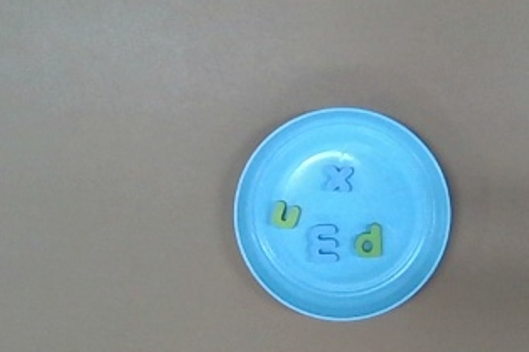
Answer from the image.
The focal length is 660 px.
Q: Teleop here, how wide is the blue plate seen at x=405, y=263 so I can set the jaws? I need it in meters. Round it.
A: 0.20 meters
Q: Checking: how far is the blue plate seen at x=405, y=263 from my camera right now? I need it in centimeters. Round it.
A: 63 centimeters
